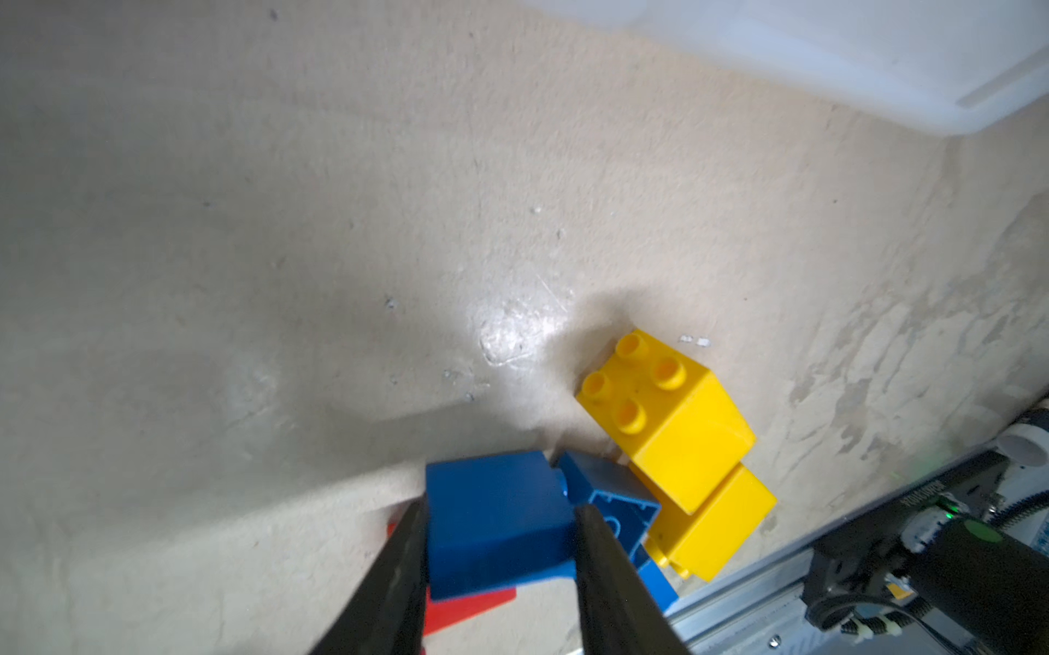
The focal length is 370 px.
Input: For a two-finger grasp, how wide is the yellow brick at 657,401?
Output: 31mm
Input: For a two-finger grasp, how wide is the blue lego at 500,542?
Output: 36mm
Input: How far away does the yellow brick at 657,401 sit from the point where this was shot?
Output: 105mm
